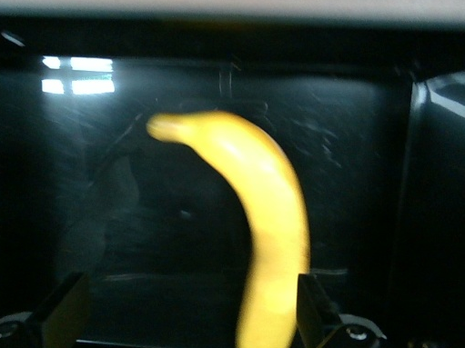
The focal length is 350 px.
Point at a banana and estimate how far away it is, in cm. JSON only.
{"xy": [235, 146], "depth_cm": 21.2}
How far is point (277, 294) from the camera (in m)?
0.219
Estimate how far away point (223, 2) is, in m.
0.147
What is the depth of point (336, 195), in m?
0.249
